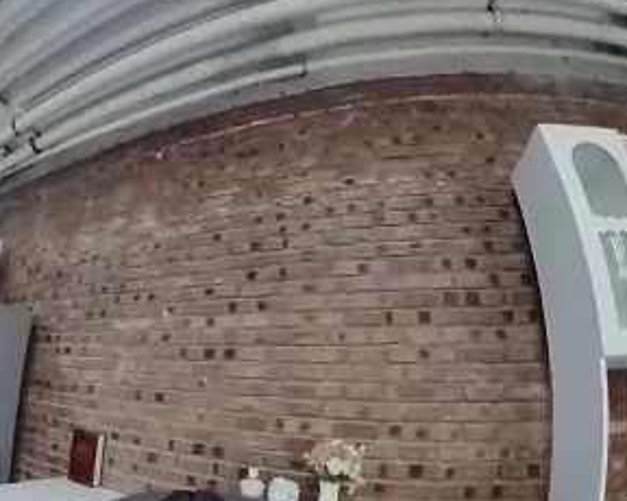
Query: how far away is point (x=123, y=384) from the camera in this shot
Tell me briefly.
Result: The distance between the lens and point (x=123, y=384) is 106.2 centimetres.
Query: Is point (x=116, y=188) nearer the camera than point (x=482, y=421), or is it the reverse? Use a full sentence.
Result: Looking at point (x=116, y=188) and point (x=482, y=421), the camera sits closer to point (x=482, y=421).
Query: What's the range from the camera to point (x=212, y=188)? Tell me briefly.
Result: Point (x=212, y=188) has a depth from the camera of 140.7 centimetres.
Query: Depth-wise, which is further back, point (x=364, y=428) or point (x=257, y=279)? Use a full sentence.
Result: In terms of distance to the camera, between point (x=364, y=428) and point (x=257, y=279) the larger belongs to point (x=257, y=279).
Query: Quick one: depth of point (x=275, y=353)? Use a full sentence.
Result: From the viewpoint of this photo, point (x=275, y=353) is 106.4 centimetres away.
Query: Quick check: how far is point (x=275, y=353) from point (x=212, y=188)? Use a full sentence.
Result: The real-world distance between point (x=275, y=353) and point (x=212, y=188) is approximately 77.3 centimetres.
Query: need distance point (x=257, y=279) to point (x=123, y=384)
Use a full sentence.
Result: The vector from point (x=257, y=279) to point (x=123, y=384) has a length of 68.6 centimetres.
